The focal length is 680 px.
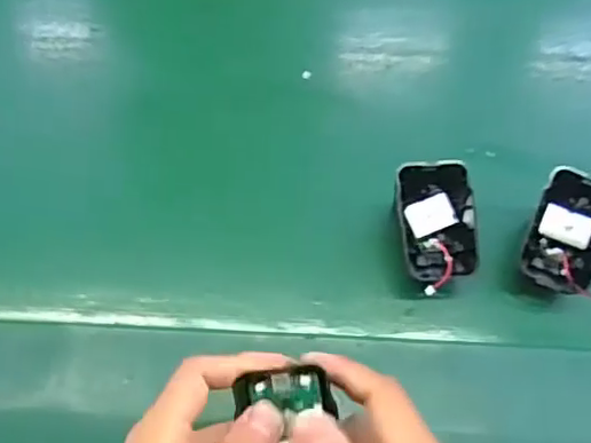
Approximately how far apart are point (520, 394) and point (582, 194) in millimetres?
126

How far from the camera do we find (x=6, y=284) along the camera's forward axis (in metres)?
0.632

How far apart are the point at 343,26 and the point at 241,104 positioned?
136mm

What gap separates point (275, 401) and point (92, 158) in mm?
460

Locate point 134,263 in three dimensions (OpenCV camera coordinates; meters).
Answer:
(-0.176, 0.046, 0.720)

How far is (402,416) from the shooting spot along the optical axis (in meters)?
0.289

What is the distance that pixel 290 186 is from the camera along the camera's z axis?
0.788 m

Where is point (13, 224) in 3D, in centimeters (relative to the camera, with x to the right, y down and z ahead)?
(-27.8, 0.4, 64.0)

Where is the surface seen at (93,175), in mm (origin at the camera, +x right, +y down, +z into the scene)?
(-211, -47, 689)

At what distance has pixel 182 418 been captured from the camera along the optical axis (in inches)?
11.03

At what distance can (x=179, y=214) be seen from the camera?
746mm

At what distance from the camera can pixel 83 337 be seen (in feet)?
1.210

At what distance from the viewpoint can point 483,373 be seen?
1.269 feet

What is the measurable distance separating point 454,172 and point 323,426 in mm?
193

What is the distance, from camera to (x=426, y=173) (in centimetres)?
41.4

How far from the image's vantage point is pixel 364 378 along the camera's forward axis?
301 millimetres
